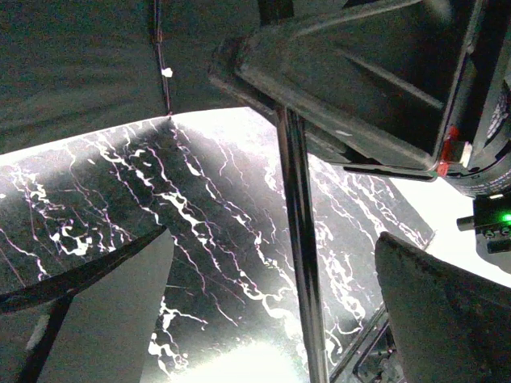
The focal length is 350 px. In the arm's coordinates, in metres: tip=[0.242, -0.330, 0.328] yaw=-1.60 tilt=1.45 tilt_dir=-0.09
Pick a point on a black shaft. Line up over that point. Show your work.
Black shaft: at (291, 123)
Spot straight below the gripper: (270, 238)
Error right in the picture: about -0.017 m, ignoring height (the point only appears right of the landing spot because of the viewpoint)
Error up in the picture: about 0.019 m
Picture right, in the arm's axes = (cos(yaw), sin(yaw)) = (cos(-1.60), sin(-1.60)) = (-0.029, -1.000)
Picture up, in the arm's axes = (-sin(yaw), cos(yaw)) = (1.000, -0.029)
Move = error right * picture right + error up * picture up = -0.017 * (-0.029, -1.000) + 0.019 * (1.000, -0.029) = (0.019, 0.016) m
Target = tip + move = (0.242, -0.330) + (0.019, 0.016) = (0.261, -0.314) m
Distance to move = sqrt(0.019^2 + 0.016^2) = 0.025 m
Lined up before the move (within 0.02 m)? 0.025 >= 0.02, so no
